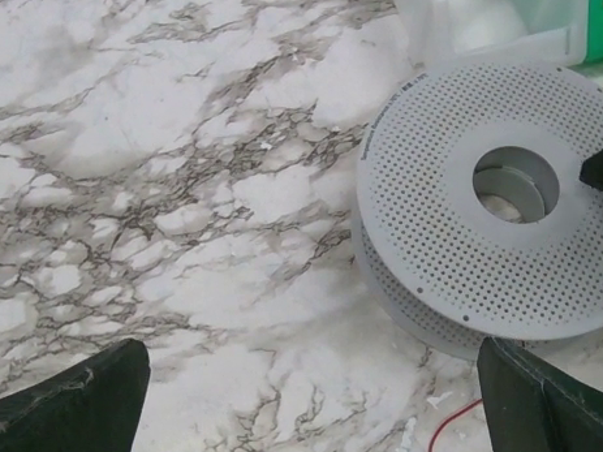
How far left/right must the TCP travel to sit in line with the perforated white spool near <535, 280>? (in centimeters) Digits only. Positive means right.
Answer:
11.9
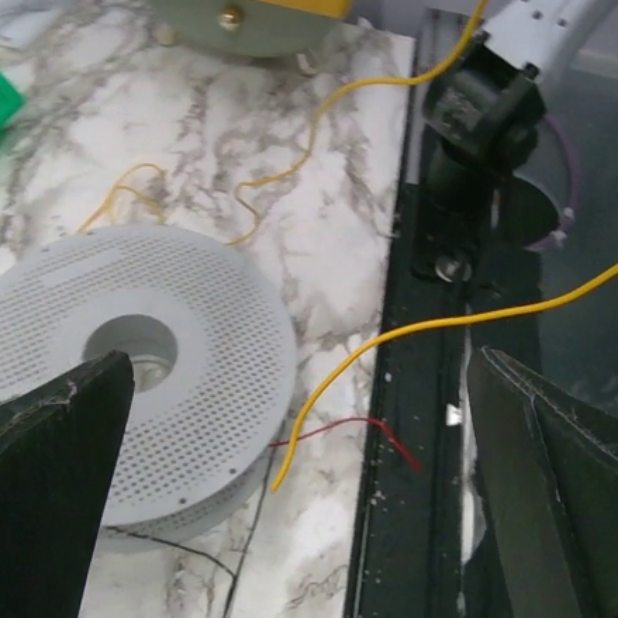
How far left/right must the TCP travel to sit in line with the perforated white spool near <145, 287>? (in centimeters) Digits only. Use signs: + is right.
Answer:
-11.1
